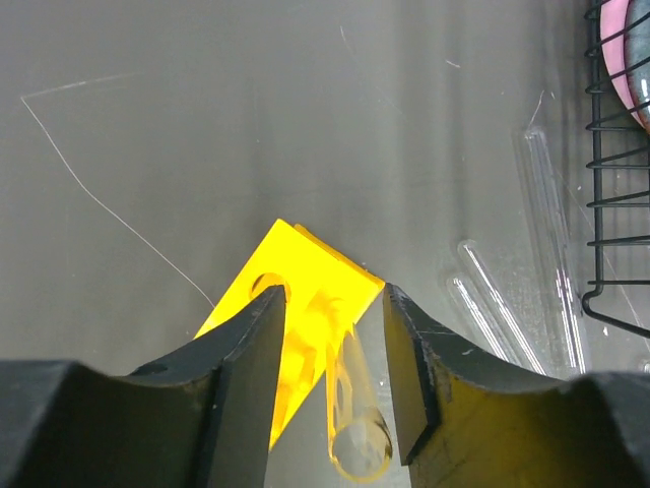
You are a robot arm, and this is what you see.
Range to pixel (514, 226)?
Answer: About 29.1 centimeters.
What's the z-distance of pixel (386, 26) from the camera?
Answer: About 30.0 centimeters.
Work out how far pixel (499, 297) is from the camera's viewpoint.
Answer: About 29.0 centimeters.
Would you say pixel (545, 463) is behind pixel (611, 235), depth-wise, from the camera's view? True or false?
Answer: False.
